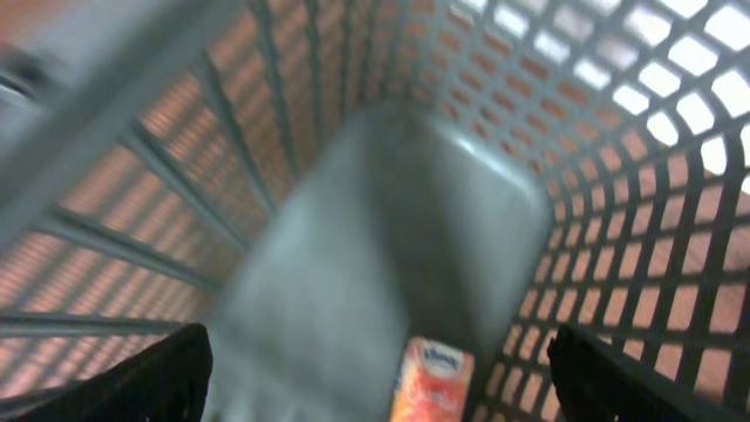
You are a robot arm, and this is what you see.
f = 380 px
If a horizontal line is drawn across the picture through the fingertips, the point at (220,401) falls below it.
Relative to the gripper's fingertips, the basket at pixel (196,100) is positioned 7.4 cm to the left, 4.5 cm up and 8.8 cm forward.
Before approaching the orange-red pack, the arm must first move 4.2 cm to the right and 19.0 cm down.
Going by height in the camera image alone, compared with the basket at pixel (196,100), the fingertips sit lower.
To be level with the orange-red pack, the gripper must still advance 13.6 cm.
